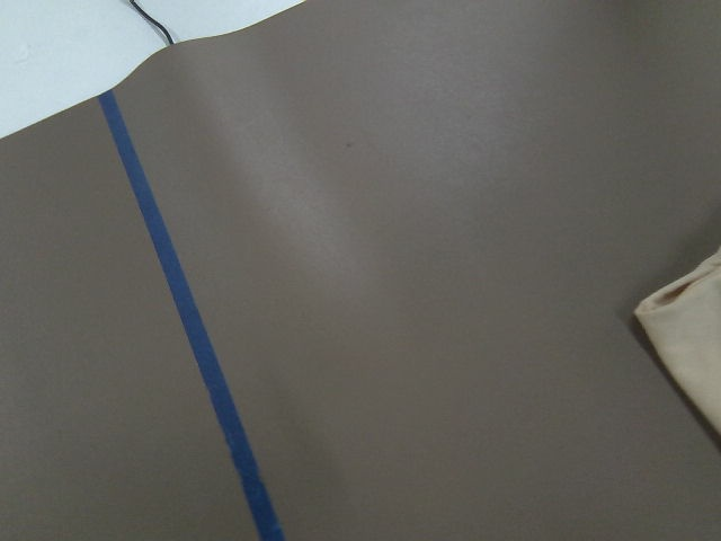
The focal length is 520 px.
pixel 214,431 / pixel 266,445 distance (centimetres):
2.7
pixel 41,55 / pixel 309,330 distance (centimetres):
42.9
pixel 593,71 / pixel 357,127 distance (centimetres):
14.5
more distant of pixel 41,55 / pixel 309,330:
pixel 41,55
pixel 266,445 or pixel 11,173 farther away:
pixel 11,173
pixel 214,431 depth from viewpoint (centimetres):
25.8
